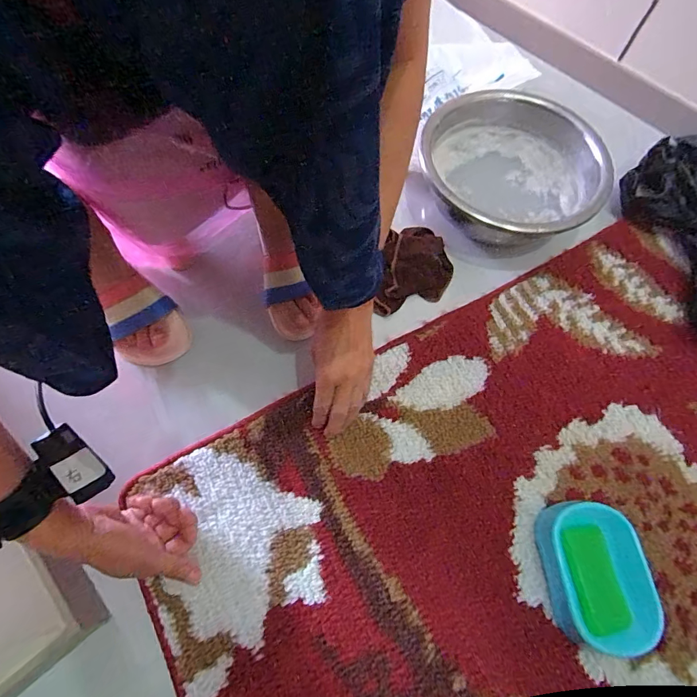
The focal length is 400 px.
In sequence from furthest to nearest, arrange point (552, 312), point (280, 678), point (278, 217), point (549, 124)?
point (549, 124) > point (552, 312) > point (278, 217) > point (280, 678)

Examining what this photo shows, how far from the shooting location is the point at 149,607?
435 millimetres

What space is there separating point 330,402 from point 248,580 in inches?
8.57

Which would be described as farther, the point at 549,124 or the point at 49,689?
the point at 549,124

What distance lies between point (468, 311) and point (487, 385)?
0.12 m

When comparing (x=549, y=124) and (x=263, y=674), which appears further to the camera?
(x=549, y=124)

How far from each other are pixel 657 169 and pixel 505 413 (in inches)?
19.85

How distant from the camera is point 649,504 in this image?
0.50m

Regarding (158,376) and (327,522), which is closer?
(327,522)

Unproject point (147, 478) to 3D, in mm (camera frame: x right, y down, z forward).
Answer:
(-245, 158, 486)

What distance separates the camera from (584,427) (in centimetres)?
53.2

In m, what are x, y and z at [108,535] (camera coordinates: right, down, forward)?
(-0.235, 0.182, 0.389)

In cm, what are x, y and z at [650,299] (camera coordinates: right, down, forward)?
(46.8, -7.6, 61.8)

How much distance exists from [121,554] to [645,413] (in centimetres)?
66.0

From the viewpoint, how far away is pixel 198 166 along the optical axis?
0.47 m

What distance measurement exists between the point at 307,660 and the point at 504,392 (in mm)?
395

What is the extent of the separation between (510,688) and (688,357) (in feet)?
1.62

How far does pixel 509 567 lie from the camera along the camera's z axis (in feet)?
1.52

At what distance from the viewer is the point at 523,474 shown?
50.5 centimetres

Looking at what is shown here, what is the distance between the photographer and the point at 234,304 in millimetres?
599

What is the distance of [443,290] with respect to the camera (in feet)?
2.01

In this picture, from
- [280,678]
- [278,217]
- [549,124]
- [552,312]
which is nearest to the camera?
[280,678]

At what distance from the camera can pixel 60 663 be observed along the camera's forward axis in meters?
0.42
